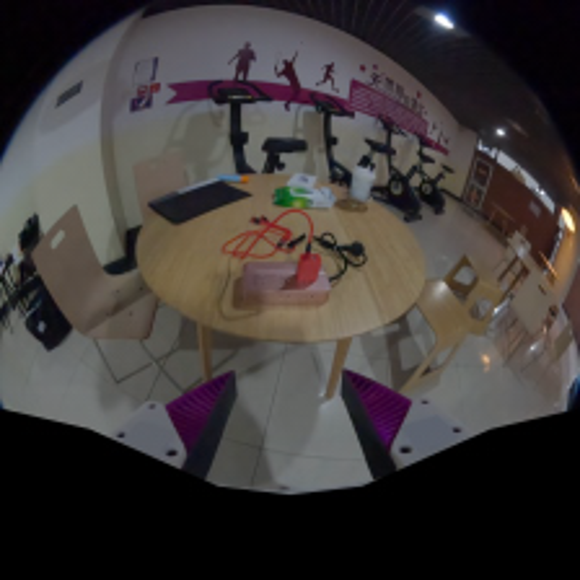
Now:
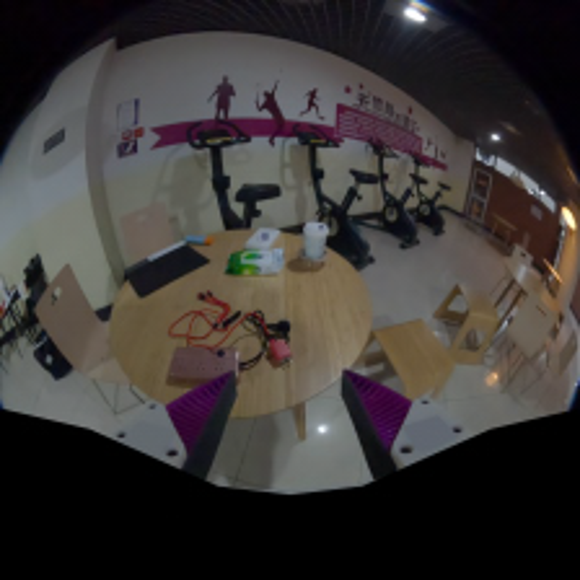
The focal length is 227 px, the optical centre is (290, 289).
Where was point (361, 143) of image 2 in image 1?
[371, 118]
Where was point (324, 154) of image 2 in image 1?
[336, 124]
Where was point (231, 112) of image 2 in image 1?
[250, 75]
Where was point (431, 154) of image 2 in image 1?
[435, 138]
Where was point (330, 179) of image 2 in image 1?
[340, 148]
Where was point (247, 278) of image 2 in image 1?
[298, 210]
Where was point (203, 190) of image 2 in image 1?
[215, 147]
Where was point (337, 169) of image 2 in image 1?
[347, 140]
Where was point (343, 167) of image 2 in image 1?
[352, 138]
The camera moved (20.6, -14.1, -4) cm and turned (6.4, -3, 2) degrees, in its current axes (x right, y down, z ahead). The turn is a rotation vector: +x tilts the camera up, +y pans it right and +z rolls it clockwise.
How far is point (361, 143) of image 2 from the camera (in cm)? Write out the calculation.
Match in image 1: (371, 118)
Lens distortion: too large to triangulate
Estimated depth ≈ 276.4 cm
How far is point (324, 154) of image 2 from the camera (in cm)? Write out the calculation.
Match in image 1: (336, 124)
Lens distortion: too large to triangulate
Estimated depth ≈ 255.8 cm
